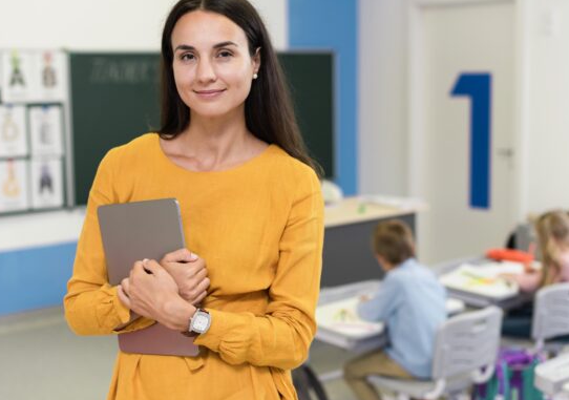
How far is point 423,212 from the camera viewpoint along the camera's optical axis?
7251 millimetres

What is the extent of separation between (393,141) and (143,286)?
20.4ft

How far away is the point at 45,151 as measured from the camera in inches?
221

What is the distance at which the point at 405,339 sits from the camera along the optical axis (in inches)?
138

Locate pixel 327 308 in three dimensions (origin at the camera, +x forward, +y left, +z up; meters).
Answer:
(3.72, -0.18, -0.46)

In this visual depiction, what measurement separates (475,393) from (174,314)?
8.74ft

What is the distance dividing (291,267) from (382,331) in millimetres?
2246

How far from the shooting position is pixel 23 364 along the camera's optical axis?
2525 millimetres

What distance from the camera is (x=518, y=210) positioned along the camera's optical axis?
6.31 m

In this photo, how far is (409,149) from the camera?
23.5 feet

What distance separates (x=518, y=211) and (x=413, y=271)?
3.00 m

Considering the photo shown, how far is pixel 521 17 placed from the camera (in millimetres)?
6217

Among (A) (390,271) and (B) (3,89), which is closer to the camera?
(A) (390,271)

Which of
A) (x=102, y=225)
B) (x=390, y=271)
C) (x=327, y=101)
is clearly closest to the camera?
(x=102, y=225)

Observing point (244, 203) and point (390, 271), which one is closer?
point (244, 203)

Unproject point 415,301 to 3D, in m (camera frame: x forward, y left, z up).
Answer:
(3.46, -0.51, -0.40)

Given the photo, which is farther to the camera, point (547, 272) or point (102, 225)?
point (547, 272)

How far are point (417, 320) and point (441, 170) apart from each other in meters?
3.81

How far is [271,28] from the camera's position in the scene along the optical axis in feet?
21.9

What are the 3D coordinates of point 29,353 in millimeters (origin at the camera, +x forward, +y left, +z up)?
(2760, 803, -483)

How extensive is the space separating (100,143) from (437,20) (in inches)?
114

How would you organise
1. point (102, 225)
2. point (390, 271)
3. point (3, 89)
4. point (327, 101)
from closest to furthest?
point (102, 225) → point (390, 271) → point (3, 89) → point (327, 101)

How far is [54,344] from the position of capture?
2894 mm
